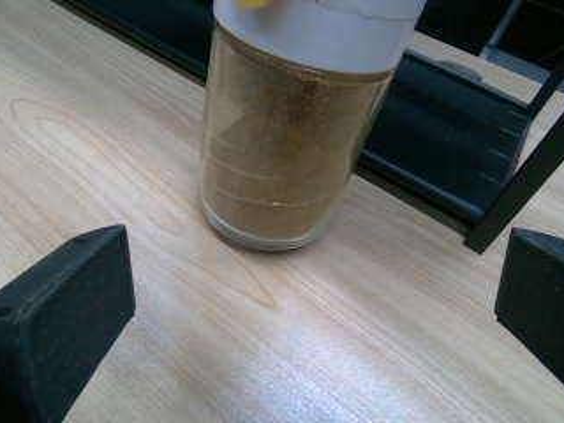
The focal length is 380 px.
Point [420, 323] is at a depth of 114 mm.
The estimated depth of point [536, 53] from the camera is 1205 mm.
The distance between the lens and point [154, 254] is 110 mm.
Measured in 3D, the distance from point [395, 222] to point [480, 138] is 84 mm.
Ranking point [143, 268] and point [395, 222] by depth, the farther comes out as point [395, 222].
From the lens, point [328, 185] is about 104 mm away.
Point [480, 138] has a depth from the camera of 191 mm.
